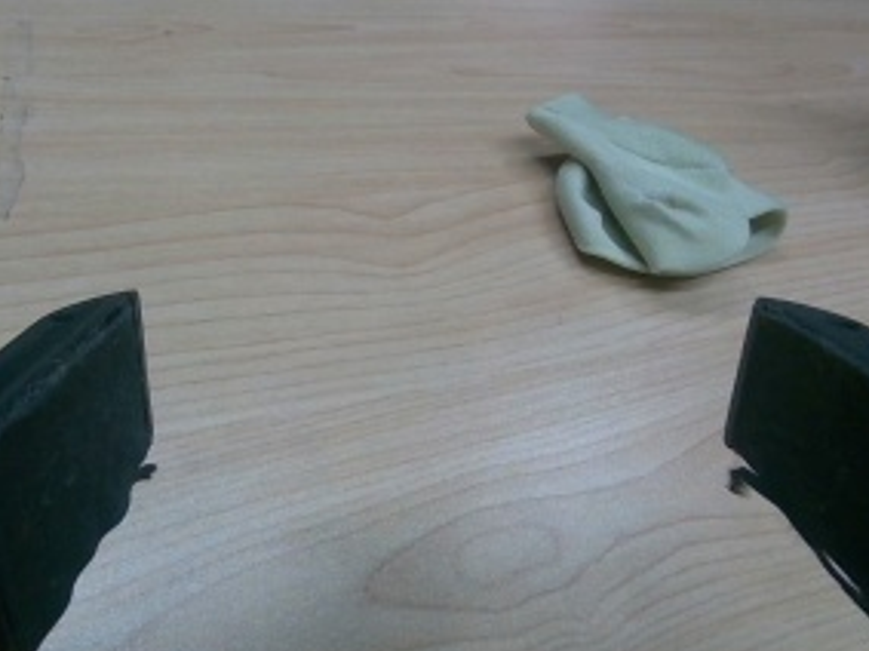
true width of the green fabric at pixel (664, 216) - 8 centimetres.
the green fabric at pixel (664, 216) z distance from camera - 21 centimetres.
